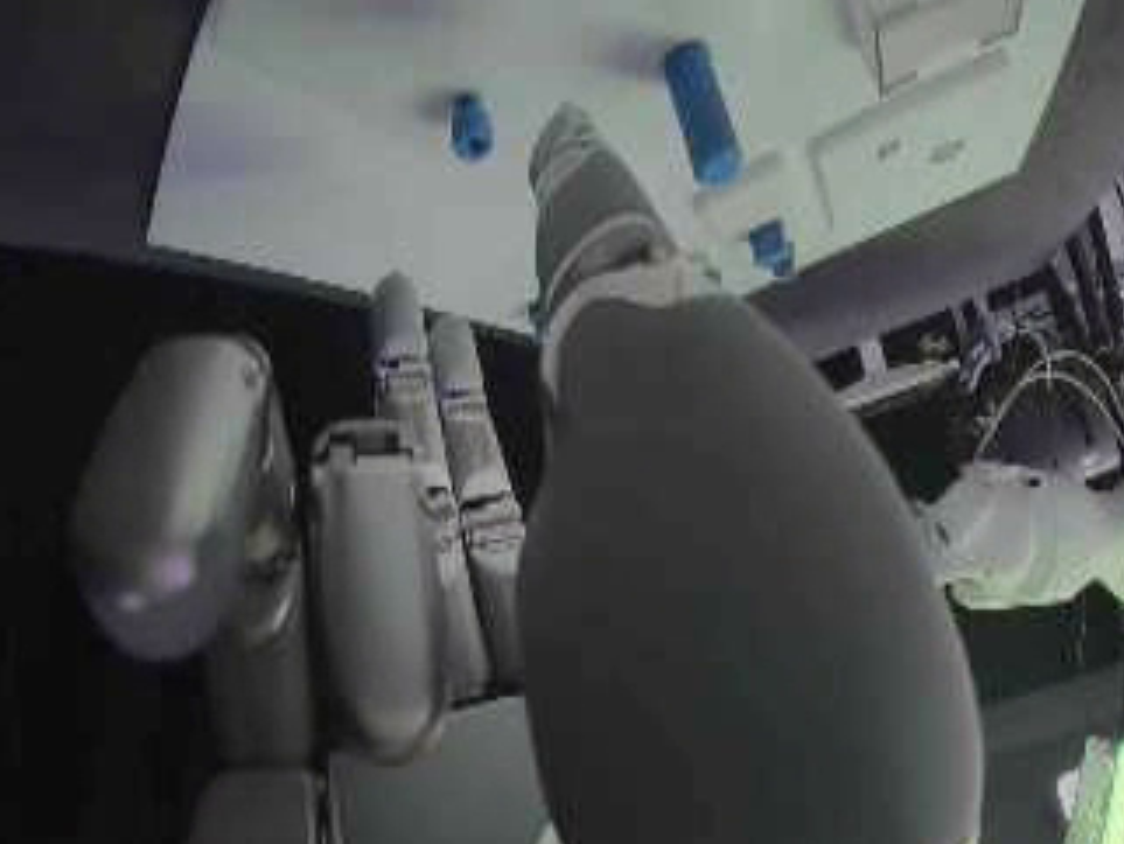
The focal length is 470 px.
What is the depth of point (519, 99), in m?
0.151
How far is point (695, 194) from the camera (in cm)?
22.9
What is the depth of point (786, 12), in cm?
13.4
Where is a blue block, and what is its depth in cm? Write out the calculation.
Location: (712, 145)
Edge pixels: (681, 48), (723, 181)
Size in pixels = √((723 − 681)² + (181 − 48)²) = 139 px
Real size ≈ 4.0 cm
Depth = focal length × real size ÷ size in pixels = 470 × 4.0 ÷ 139 = 13.5 cm
